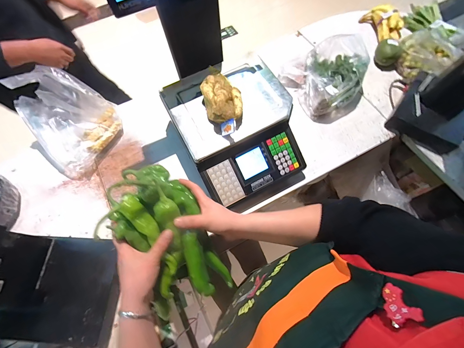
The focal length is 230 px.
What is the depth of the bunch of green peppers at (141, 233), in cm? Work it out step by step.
Opposite edges: (145, 165), (207, 296)
Physical span ≈ 26.4 cm
Span in the image = √((207 − 145)² + (296 − 165)²) = 145 px
Depth = focal length × physical span / span in the image = 230 × 26.4 / 145 = 41.9 cm
